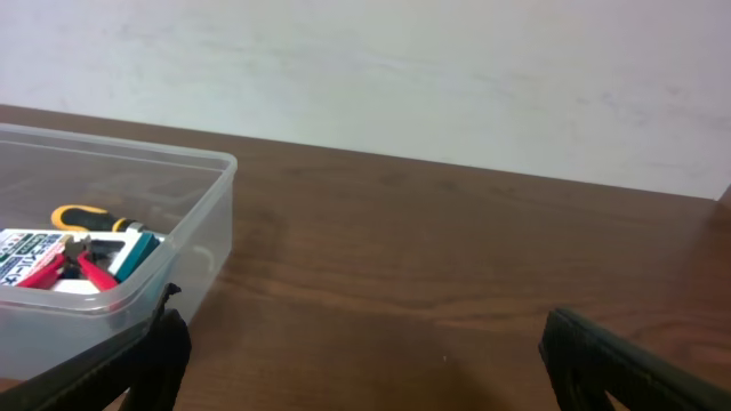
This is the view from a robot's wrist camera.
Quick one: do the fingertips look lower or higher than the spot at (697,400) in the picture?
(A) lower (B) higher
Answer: (B)
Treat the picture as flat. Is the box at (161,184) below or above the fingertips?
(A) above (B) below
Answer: (A)
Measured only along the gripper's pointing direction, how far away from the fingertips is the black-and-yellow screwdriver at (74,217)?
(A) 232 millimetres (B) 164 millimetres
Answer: (A)
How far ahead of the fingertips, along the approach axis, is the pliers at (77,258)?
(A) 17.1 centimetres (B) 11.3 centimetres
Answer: (A)
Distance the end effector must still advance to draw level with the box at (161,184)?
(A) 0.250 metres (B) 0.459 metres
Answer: (A)
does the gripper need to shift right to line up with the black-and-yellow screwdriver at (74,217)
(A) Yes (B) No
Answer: (B)
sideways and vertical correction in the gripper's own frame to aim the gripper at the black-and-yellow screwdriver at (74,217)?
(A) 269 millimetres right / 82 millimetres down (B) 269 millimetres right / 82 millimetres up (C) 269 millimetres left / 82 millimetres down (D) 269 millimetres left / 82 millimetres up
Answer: (C)
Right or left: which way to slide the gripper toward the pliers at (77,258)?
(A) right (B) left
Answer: (B)
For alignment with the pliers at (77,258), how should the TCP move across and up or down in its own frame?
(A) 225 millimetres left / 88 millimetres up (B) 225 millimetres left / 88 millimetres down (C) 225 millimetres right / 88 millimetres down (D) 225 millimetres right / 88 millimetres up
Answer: (B)
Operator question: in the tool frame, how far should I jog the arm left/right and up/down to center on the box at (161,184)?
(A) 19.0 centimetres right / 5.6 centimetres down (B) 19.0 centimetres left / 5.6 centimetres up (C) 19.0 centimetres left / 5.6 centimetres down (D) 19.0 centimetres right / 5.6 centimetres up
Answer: (C)
